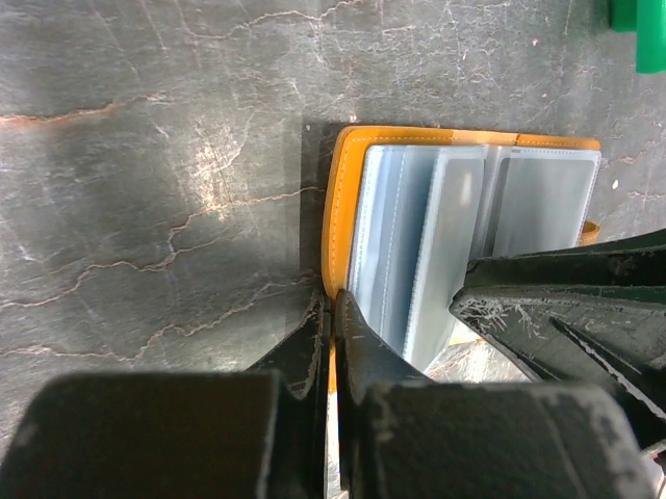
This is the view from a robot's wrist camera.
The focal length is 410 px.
Prompt: What distance is there between the spot at pixel (527, 256) and the spot at pixel (392, 96)? (in centimetres) No need to be exact.
Response: 9 centimetres.

Prompt: How far does the camera sit from the spot at pixel (611, 60)? (in centimetres) No need to be exact.
Response: 21 centimetres.

Prompt: Determine whether the spot at pixel (54, 401) is located at a distance greater than 7 centimetres from the camera.
Response: No.

Prompt: Where along the depth axis is the spot at pixel (489, 374), counting from the camera? (in centimetres) No need to be exact.
Response: 25 centimetres.

Prompt: Find the distance between the spot at pixel (392, 96) and the camera. (in centimetres) No need to be exact.
Response: 14 centimetres.

Prompt: If I drew a straight line from the spot at pixel (611, 60) to the spot at pixel (206, 239), how long would it be? (in centimetres) No need to be exact.
Response: 23 centimetres.

Prompt: Estimate depth: the spot at pixel (527, 256). (in centimetres) No need to be exact.
Response: 17 centimetres.

Prompt: Using depth, how far is the spot at pixel (54, 401) from the spot at pixel (124, 248)? (in centimetres) No need to be exact.
Response: 8 centimetres.

